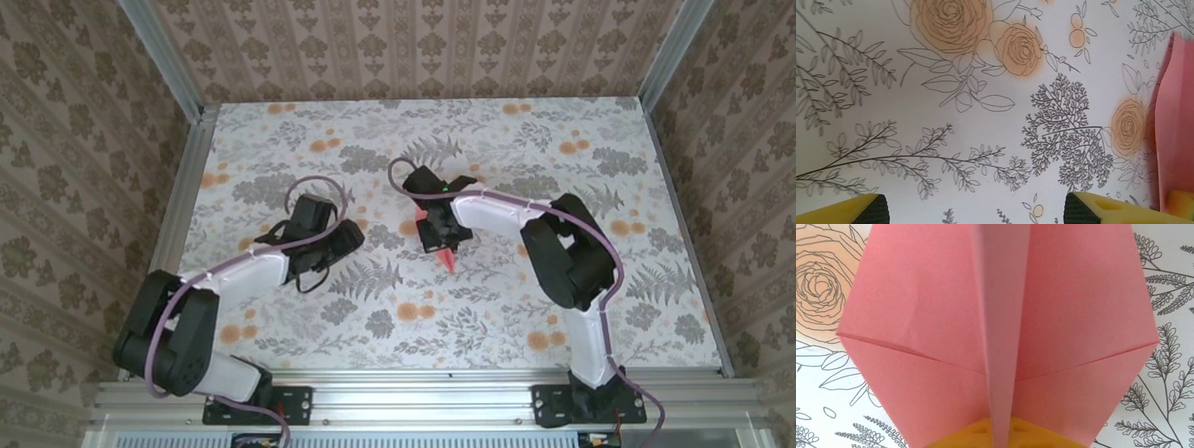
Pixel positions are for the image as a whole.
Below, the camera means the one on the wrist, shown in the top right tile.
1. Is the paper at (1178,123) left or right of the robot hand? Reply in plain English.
Measured against the claw, the paper at (1178,123) lies right.
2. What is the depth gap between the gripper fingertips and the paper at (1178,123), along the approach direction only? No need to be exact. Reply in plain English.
The remaining forward travel before the fingers are even with the paper at (1178,123) is 12 cm.
